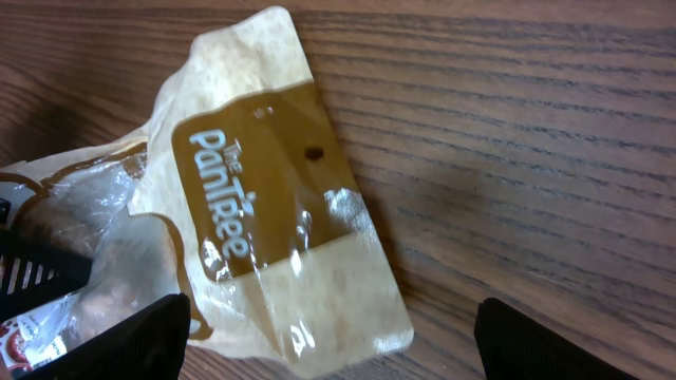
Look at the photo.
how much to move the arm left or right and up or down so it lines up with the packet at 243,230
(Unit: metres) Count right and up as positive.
-0.035, +0.002
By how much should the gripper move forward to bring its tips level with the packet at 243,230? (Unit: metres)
0.041
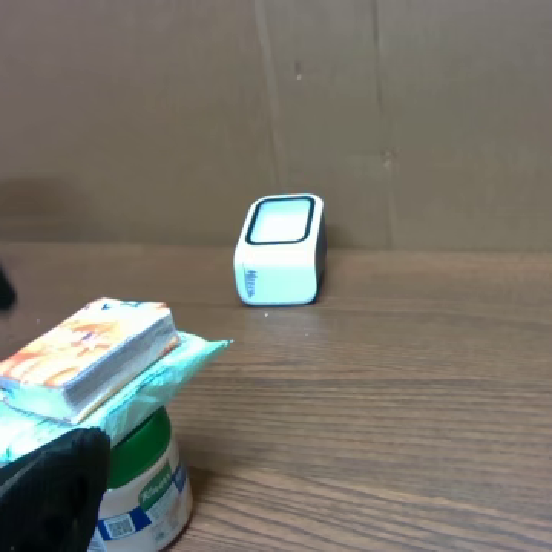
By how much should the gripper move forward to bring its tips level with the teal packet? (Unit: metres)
0.108
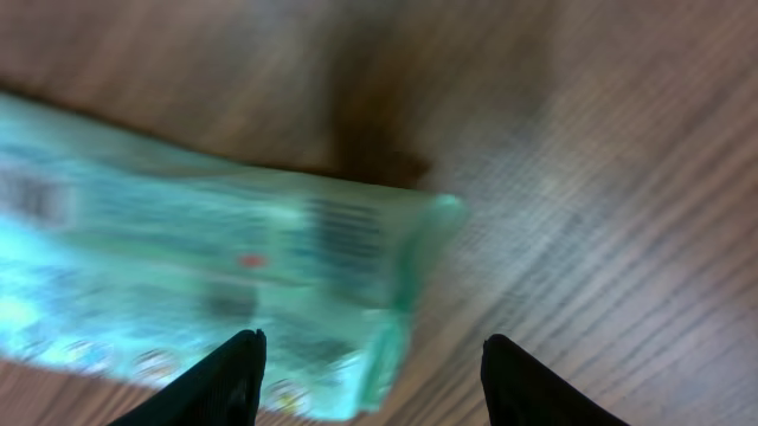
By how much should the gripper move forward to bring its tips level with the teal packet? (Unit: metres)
0.020
